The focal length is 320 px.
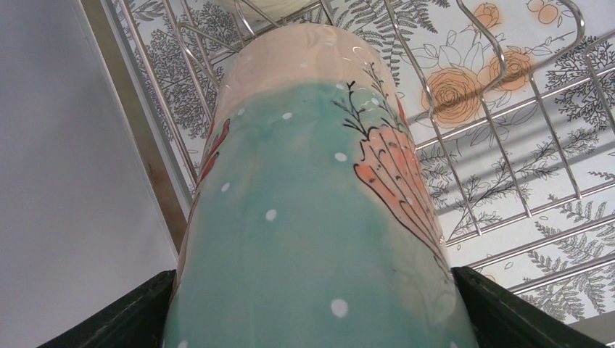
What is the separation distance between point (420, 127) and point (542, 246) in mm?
113

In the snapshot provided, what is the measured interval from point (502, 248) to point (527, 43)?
138 mm

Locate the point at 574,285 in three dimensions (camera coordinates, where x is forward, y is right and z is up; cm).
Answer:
(20.5, 17.6, -7.4)

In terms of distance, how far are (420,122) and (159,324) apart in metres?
0.193

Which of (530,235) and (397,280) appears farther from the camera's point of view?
(530,235)

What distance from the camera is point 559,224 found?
20.6 centimetres

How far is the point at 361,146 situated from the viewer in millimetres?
84

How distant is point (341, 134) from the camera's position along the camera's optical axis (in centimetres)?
8.6

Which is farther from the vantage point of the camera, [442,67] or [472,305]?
[442,67]

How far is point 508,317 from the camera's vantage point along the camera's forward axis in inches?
2.55

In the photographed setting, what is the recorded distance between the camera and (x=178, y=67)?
0.241 meters

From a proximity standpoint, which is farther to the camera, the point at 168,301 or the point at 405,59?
the point at 405,59

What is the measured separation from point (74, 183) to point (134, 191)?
0.047 metres

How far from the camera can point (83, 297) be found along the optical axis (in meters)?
0.187

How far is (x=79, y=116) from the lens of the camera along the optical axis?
0.238 meters

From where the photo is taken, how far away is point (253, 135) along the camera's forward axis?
0.297ft

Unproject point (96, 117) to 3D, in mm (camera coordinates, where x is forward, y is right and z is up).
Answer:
(252, -172, 45)

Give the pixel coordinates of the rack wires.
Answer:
[500,145]
